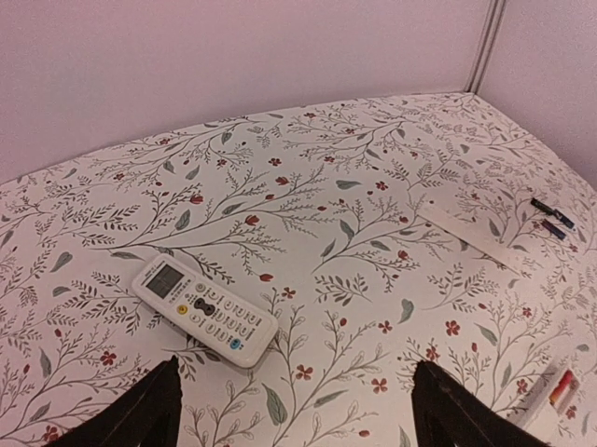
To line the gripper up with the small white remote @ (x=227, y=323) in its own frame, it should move 5 centimetres to the left and 9 centimetres down.
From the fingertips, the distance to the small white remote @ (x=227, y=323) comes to 15 centimetres.
